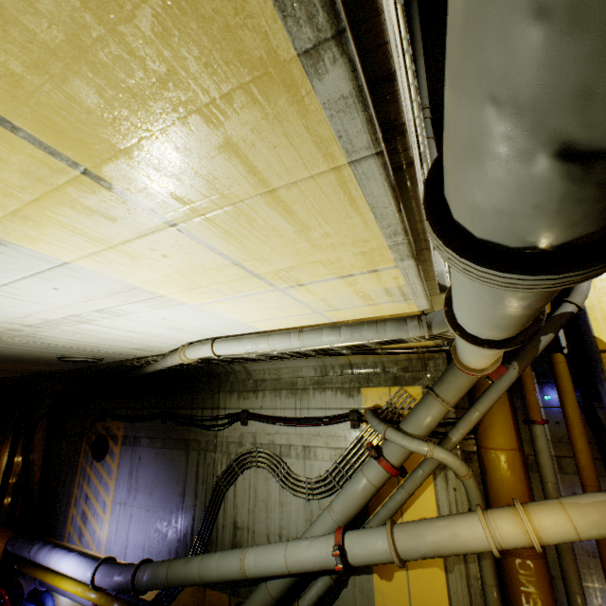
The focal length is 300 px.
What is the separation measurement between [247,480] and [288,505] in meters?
1.22

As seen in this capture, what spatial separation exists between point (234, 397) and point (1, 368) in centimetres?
670

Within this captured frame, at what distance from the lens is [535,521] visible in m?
4.20

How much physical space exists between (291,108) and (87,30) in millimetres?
594

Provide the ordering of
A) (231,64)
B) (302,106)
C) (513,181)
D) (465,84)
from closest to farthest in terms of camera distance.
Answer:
(465,84) → (513,181) → (231,64) → (302,106)

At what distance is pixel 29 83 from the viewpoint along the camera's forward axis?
96cm

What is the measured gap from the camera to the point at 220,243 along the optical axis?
1947mm

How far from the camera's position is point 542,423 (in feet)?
17.6

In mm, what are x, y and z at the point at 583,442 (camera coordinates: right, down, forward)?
(4716, 2346, 5090)

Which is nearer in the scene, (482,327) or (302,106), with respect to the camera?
(302,106)

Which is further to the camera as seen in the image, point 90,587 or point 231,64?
point 90,587

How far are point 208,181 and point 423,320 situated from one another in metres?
2.72

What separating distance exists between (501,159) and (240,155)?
956 mm

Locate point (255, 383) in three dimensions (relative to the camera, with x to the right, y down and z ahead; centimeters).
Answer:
(-129, 217, 820)

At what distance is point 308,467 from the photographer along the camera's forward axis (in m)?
6.97

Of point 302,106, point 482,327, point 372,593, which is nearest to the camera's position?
point 302,106

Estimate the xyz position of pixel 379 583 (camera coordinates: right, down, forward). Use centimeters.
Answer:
(145, 536, 578)

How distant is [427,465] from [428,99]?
8.35m

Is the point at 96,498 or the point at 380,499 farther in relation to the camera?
the point at 96,498

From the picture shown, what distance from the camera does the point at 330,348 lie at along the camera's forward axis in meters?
5.06

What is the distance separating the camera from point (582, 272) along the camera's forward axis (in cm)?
83

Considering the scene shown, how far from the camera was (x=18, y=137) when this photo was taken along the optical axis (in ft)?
3.78

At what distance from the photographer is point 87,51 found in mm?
874
